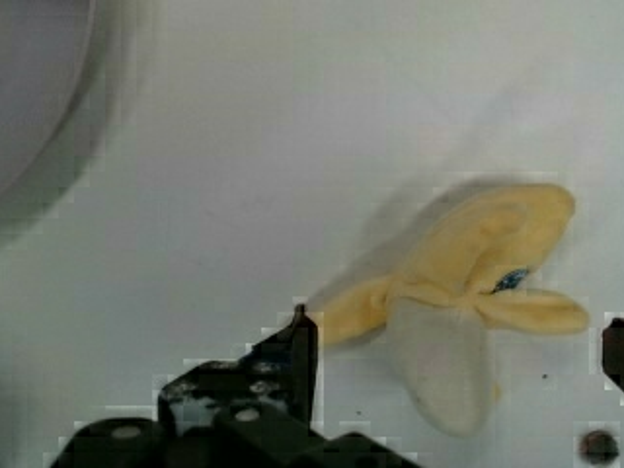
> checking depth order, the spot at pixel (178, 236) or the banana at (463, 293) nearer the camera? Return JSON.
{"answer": "banana at (463, 293)"}
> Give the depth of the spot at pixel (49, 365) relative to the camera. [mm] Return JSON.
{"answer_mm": 257}
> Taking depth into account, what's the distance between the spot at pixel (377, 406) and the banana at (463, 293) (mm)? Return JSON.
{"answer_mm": 64}
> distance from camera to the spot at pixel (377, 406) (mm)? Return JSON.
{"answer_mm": 248}
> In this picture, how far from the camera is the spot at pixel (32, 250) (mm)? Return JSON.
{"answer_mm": 260}
